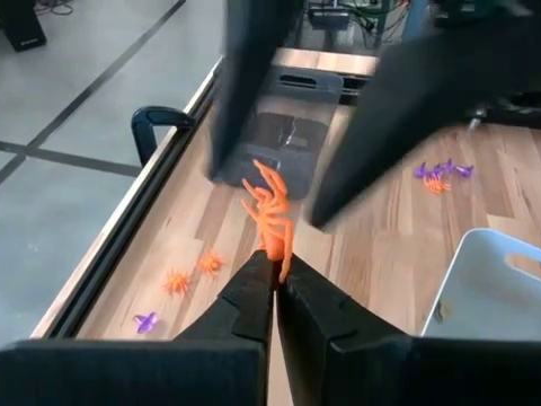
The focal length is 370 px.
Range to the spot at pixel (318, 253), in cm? approx. 42.1 centimetres
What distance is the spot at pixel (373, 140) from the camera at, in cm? approx. 10.9 centimetres
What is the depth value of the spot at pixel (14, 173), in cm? approx. 174.4 centimetres
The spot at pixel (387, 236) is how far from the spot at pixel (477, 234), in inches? approx. 4.4 inches
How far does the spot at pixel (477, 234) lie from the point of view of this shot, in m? approx. 0.342 metres
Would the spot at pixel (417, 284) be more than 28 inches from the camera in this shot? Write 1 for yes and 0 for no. 0
